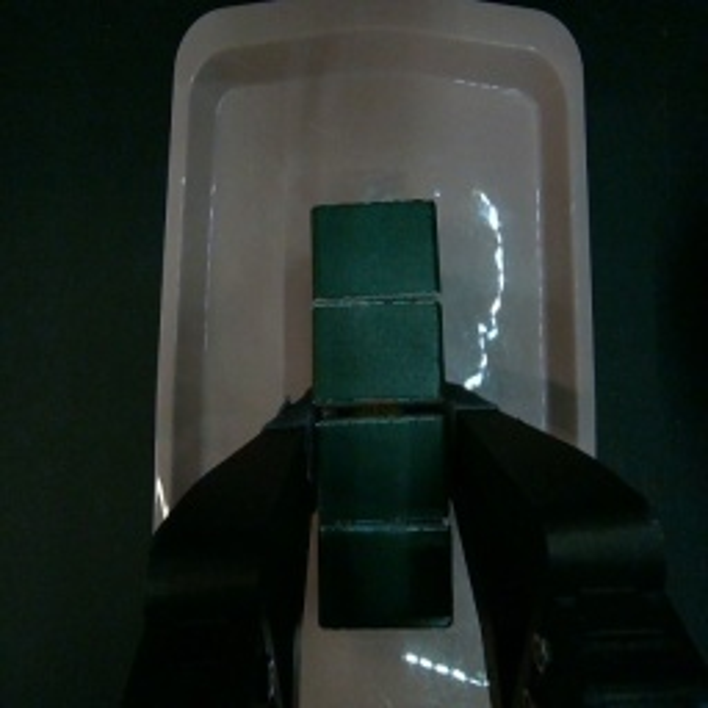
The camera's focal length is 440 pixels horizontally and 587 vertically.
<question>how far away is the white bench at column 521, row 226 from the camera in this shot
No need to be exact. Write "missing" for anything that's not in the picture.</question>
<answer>missing</answer>
